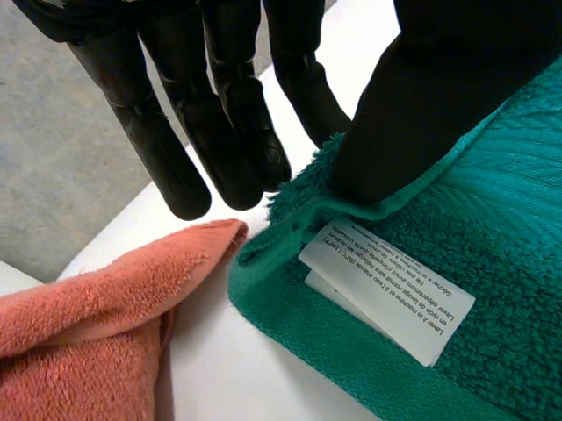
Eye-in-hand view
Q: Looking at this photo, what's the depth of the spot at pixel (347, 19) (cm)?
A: Around 46.6cm.
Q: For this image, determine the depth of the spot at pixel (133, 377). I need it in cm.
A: It's 16.7cm away.
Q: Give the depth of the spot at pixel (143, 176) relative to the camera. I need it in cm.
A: About 55.1cm.
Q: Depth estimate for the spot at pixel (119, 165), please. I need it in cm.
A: 53.1cm, roughly.
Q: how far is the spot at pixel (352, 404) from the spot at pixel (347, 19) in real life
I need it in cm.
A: I get 48.0cm.
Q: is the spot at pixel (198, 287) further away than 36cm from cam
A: No.
